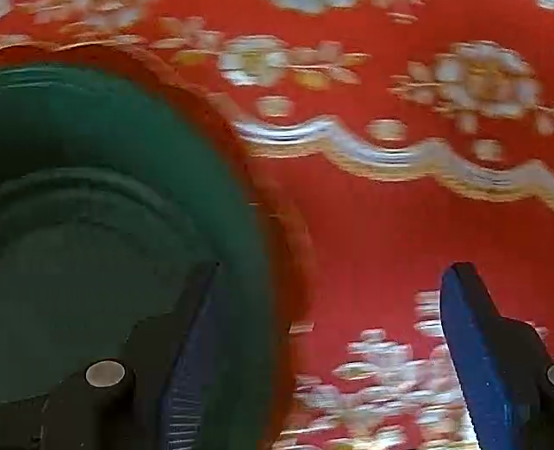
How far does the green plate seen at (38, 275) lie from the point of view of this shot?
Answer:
8.2 in
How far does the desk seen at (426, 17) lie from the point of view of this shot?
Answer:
9.5 in
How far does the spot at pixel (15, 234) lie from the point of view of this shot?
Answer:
8.3 in
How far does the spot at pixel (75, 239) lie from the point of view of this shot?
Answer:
8.3 in
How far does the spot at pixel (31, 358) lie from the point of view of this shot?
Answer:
7.9 in
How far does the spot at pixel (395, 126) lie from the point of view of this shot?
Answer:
9.0 in
